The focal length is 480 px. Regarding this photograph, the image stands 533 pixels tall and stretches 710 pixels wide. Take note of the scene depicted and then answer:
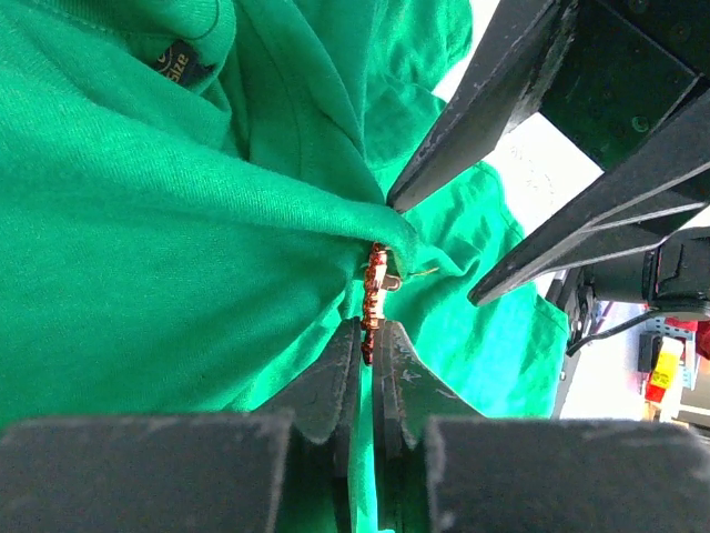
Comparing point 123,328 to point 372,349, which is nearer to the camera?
point 372,349

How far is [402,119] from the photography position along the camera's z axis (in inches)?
9.67

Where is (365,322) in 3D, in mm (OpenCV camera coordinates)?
(3, 15, 130)

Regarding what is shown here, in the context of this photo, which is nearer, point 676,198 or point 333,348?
point 333,348

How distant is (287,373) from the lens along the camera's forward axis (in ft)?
0.616

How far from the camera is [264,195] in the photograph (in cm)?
11.7

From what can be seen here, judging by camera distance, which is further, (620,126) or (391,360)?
(620,126)

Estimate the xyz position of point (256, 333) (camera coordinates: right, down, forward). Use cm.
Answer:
(-3.0, 2.0, 14.7)

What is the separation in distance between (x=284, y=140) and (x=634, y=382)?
871mm

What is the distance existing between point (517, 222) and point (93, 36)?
12.03 inches

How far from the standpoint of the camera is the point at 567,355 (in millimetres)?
494

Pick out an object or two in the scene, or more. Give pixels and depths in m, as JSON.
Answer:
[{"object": "brooch", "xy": [373, 291], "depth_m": 0.133}, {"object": "dark neck label", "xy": [180, 61], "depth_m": 0.145}]

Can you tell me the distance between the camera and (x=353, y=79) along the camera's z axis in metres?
0.173

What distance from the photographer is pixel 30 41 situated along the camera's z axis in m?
0.120

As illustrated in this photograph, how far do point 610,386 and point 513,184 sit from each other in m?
0.456

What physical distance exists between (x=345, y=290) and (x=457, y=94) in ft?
0.228

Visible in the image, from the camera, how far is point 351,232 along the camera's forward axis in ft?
0.434

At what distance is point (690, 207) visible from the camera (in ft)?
0.466
